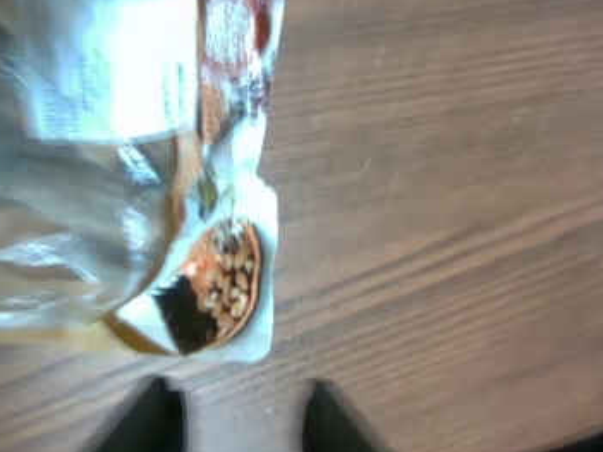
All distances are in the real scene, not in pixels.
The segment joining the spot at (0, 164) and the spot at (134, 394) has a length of 113 mm.
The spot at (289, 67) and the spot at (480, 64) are 68 mm apart.
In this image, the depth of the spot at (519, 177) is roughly 228 mm.
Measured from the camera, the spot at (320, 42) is 164 mm away.
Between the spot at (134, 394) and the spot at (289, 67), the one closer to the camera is the spot at (289, 67).
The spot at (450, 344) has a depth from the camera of 277 mm.
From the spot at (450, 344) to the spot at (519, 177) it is 90 mm.
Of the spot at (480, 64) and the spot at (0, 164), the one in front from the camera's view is the spot at (0, 164).
